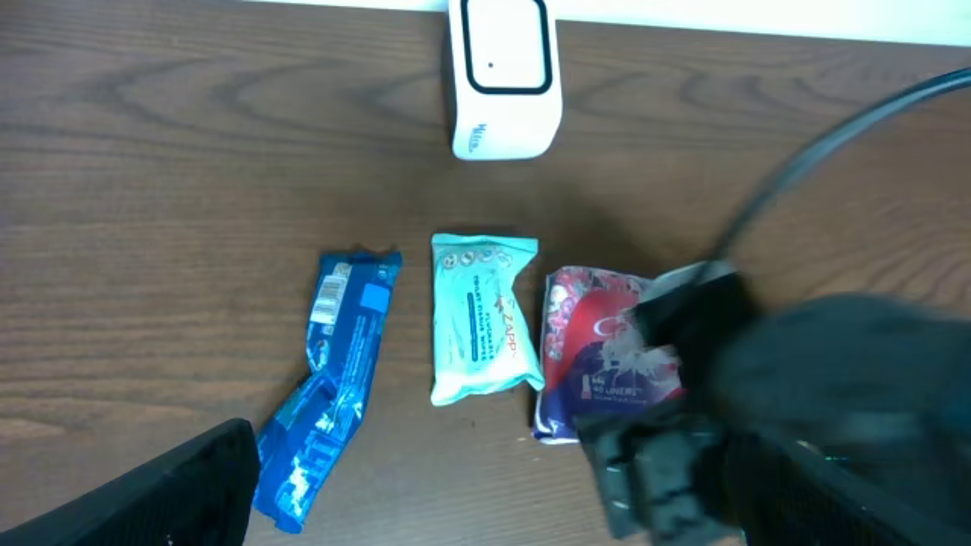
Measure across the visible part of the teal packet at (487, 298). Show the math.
Real size ≈ 12.0 cm
Opposite edges: (487, 235), (487, 393)
Size in pixels = 393 - 235 = 158 px
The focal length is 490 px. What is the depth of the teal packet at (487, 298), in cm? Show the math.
Depth = focal length * real size / size in pixels = 490 * 12.0 / 158 = 37.2 cm
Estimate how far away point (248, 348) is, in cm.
34.4
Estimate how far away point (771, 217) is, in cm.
49.8
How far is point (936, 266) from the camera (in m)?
0.532
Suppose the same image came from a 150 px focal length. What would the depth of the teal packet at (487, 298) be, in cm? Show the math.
Depth = focal length * real size / size in pixels = 150 * 12.0 / 158 = 11.4 cm
